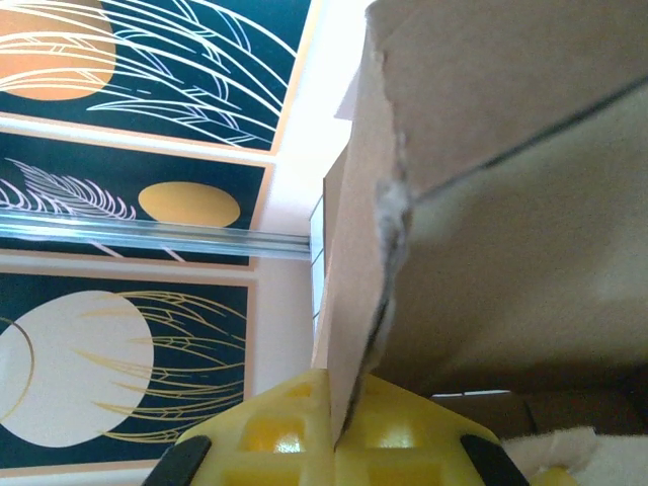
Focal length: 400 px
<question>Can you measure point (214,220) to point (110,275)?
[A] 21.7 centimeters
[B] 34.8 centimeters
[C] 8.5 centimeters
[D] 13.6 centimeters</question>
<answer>A</answer>
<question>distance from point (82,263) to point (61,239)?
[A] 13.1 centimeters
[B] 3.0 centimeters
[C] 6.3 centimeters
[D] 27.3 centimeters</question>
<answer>C</answer>
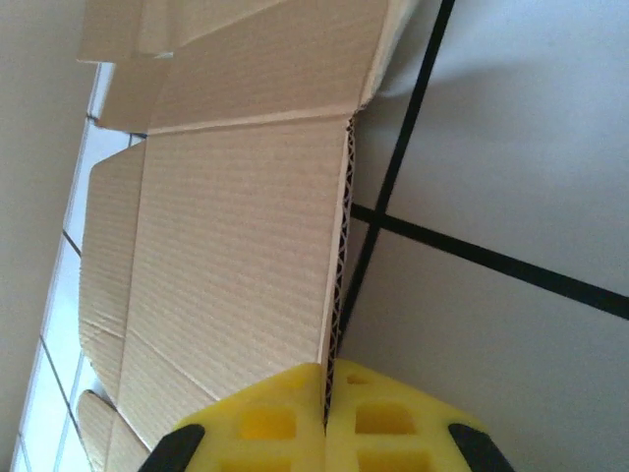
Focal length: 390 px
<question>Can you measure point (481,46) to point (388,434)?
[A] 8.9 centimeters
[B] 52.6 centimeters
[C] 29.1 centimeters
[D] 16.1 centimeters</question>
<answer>A</answer>
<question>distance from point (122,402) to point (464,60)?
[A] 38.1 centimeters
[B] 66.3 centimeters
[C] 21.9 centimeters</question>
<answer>C</answer>
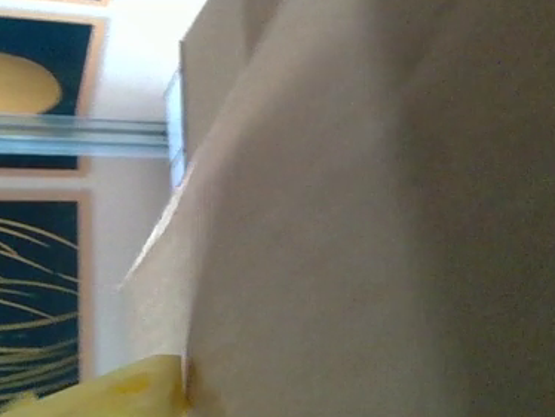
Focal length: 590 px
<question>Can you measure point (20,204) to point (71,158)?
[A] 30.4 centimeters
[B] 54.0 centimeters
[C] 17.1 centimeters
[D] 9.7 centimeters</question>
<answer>D</answer>
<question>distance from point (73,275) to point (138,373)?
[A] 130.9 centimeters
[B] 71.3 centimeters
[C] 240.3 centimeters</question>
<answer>B</answer>
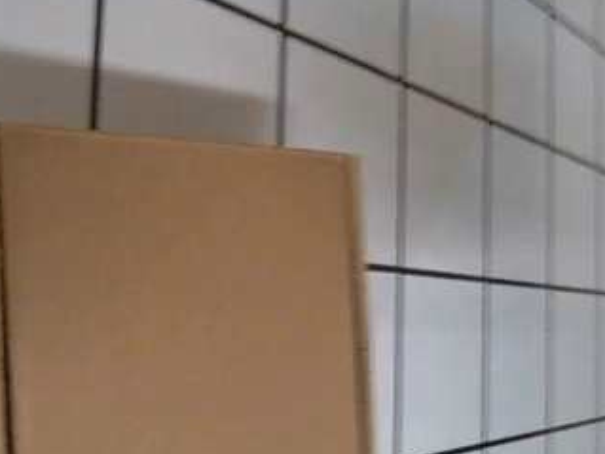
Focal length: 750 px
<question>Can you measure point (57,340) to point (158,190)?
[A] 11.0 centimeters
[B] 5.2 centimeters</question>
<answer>B</answer>
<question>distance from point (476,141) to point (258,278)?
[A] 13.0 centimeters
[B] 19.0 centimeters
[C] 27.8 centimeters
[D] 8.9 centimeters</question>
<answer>C</answer>
